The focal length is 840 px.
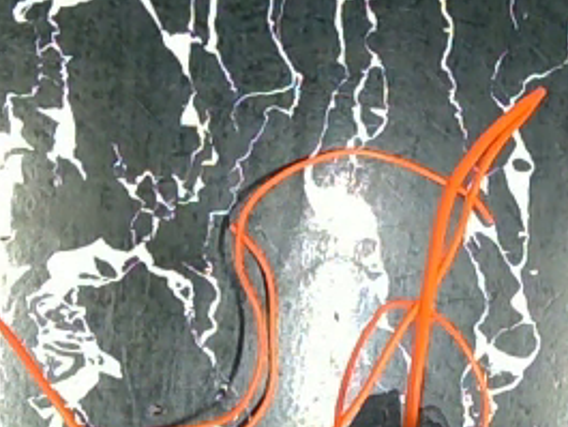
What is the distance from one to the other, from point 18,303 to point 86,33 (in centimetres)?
8.1

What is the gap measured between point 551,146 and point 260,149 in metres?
0.099

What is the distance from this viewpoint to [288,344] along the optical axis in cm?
27.5

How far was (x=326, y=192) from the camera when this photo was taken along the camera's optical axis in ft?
0.893

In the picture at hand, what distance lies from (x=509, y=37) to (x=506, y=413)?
130mm

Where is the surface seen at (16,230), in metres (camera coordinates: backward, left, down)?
(-0.260, 0.077, 0.006)

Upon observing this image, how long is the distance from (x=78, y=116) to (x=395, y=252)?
0.344 feet

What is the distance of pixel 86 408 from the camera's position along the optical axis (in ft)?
0.879

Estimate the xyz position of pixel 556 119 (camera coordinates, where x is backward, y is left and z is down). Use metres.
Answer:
(-0.281, -0.093, -0.033)

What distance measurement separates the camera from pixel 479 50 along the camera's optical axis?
0.902 feet

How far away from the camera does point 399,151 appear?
27.4 cm

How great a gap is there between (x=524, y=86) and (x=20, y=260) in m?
0.168

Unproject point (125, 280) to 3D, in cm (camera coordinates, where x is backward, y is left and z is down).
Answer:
(-26.6, 4.8, 2.1)

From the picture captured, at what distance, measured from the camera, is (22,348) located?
0.249 meters

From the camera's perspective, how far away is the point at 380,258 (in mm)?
276

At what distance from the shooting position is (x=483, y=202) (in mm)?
281

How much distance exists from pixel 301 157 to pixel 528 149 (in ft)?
0.256

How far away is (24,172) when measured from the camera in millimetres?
259
